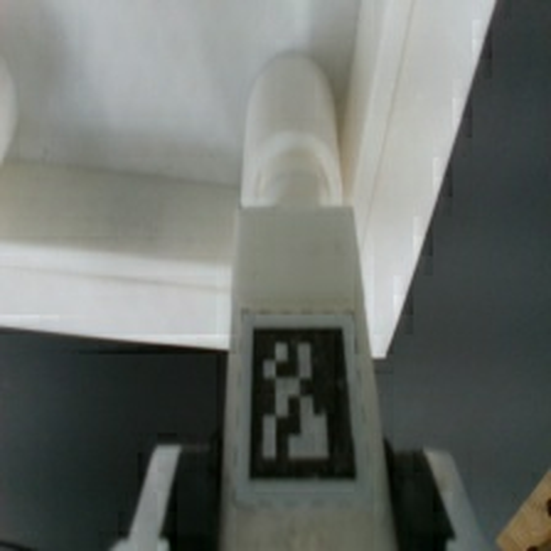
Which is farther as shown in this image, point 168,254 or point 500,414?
point 500,414

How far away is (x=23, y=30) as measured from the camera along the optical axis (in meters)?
0.13

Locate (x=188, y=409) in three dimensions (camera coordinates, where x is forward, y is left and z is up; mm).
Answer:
(232, 54, -46)

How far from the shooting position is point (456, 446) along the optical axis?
0.831 ft

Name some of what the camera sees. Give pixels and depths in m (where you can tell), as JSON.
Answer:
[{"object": "short white plastic block leg", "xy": [296, 296]}, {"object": "rounded white form", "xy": [296, 136], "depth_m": 0.120}]

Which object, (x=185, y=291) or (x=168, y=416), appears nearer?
(x=185, y=291)

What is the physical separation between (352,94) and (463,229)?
0.07m

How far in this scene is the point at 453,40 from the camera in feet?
0.34

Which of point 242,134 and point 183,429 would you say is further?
point 183,429

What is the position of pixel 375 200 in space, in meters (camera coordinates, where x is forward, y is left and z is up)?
(0.129, -0.032, 0.013)

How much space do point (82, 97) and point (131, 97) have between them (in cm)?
1.8

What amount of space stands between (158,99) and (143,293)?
41mm

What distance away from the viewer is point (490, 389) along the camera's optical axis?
0.746 ft

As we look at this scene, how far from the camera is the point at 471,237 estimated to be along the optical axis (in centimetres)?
17.6

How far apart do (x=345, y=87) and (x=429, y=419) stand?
0.15 meters

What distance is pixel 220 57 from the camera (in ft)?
0.44

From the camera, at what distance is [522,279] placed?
0.19m

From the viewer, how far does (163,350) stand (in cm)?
20.7
